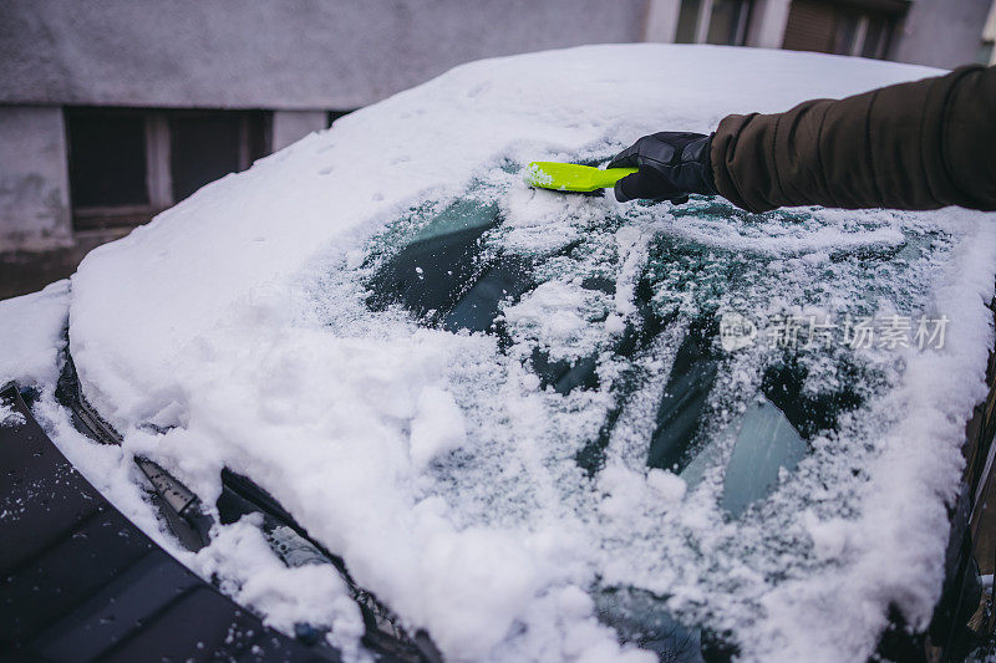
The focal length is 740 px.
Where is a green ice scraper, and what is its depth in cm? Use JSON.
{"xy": [573, 177], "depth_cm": 93.7}
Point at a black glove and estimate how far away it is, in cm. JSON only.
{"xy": [666, 167], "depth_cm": 88.3}
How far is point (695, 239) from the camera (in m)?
0.860
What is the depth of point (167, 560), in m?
0.677
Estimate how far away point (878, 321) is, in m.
0.765
